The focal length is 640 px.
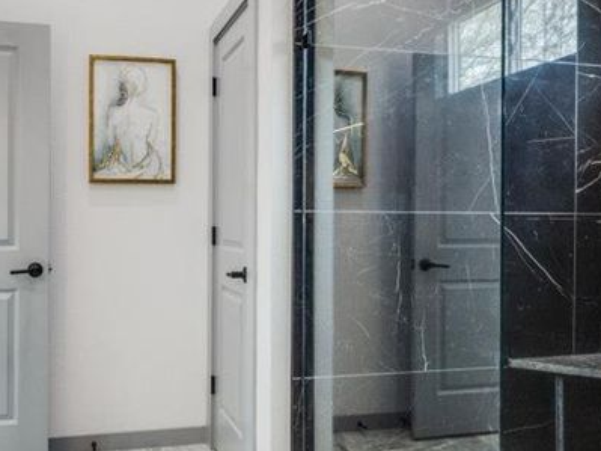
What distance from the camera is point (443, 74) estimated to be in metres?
1.79

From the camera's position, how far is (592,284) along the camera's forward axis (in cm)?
261

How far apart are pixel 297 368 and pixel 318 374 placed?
3.5 inches

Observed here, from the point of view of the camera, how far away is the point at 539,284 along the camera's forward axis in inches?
98.4

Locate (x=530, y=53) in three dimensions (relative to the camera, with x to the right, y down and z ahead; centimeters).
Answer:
(83, -63, 248)

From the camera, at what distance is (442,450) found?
175 centimetres

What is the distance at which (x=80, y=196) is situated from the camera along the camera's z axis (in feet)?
10.1

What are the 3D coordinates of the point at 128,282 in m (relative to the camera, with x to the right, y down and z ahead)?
(-0.88, 0.29, 3.17)

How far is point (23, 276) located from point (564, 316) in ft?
7.45

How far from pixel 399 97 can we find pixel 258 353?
1100 mm

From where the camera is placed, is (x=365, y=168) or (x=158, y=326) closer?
(x=365, y=168)

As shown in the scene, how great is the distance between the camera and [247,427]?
2.52m

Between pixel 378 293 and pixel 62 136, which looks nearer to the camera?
pixel 378 293

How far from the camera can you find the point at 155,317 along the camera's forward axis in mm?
3212

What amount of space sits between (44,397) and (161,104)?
153 cm

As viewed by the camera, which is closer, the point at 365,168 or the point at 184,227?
the point at 365,168

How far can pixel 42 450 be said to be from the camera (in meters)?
2.80

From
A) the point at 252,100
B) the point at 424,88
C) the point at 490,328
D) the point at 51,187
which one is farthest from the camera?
the point at 51,187

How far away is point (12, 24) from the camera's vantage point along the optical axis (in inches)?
110

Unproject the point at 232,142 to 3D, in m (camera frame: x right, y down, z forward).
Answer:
(-0.32, -0.38, 2.89)

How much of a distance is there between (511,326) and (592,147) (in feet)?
2.53

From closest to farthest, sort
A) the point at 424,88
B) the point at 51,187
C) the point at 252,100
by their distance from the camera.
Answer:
the point at 424,88
the point at 252,100
the point at 51,187

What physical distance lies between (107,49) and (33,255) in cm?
110
